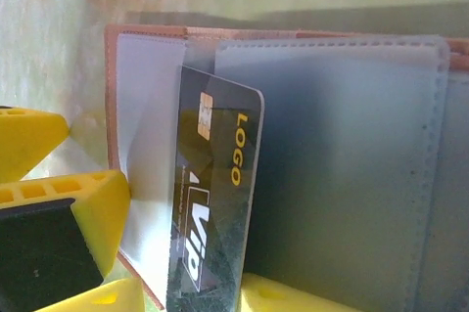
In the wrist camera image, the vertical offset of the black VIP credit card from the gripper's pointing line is 42 mm up.
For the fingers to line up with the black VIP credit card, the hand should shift 7 mm to the right.
